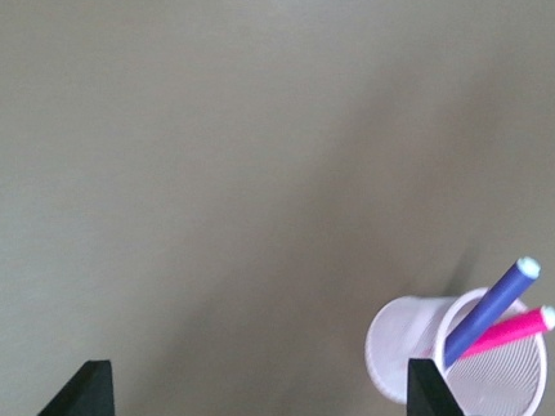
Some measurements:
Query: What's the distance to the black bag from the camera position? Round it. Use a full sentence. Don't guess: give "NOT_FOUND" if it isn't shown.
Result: NOT_FOUND
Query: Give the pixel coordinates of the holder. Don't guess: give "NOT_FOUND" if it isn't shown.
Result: column 407, row 347
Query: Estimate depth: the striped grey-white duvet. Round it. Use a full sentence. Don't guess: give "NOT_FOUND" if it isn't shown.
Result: NOT_FOUND
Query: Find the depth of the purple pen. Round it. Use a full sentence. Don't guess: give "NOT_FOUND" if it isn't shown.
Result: The camera is separated from the purple pen by 32 centimetres.
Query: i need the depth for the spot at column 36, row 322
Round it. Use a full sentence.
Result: In this image, the depth of the spot at column 36, row 322 is roughly 33 centimetres.
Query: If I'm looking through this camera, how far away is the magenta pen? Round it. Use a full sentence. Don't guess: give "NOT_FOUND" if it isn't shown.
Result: The depth of the magenta pen is 33 centimetres.
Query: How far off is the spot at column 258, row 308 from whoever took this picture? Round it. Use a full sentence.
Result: The estimated depth of the spot at column 258, row 308 from the camera is 38 centimetres.
